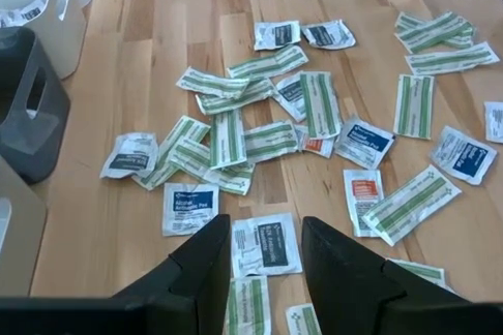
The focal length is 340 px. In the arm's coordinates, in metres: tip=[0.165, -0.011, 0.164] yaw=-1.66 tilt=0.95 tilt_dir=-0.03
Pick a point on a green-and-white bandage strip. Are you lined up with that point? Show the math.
Green-and-white bandage strip: pixel (392, 217)
Spot straight below the gripper: (274, 329)
Error right in the image ≈ 0.104 m
Error up in the image ≈ 0.086 m
Image right, in the arm's axes = (cos(yaw), sin(yaw)) = (cos(-1.66), sin(-1.66)) = (-0.089, -0.996)
Image up, in the arm's axes = (-sin(yaw), cos(yaw)) = (0.996, -0.089)
Move = error right · image right + error up · image up = 0.104 · (-0.089, -0.996) + 0.086 · (0.996, -0.089) = (0.076, -0.111) m
New position = tip + move = (0.165, -0.011) + (0.076, -0.111) = (0.241, -0.122) m
Distance to move = √(0.076² + (-0.111)²) = 0.135 m
Lined up (within 0.02 m)? 0.135 ≥ 0.02, so no
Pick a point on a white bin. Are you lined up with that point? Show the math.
White bin: pixel (2, 196)
Spot straight below the gripper: (274, 329)
Error right in the image ≈ -0.198 m
Error up in the image ≈ 0.082 m
Image right, in the arm's axes = (cos(yaw), sin(yaw)) = (cos(-1.66), sin(-1.66)) = (-0.089, -0.996)
Image up, in the arm's axes = (-sin(yaw), cos(yaw)) = (0.996, -0.089)
Move = error right · image right + error up · image up = -0.198 · (-0.089, -0.996) + 0.082 · (0.996, -0.089) = (0.099, 0.190) m
New position = tip + move = (0.165, -0.011) + (0.099, 0.190) = (0.264, 0.179) m
Distance to move = √(0.099² + 0.190²) = 0.214 m
Lined up (within 0.02 m)? 0.214 ≥ 0.02, so no
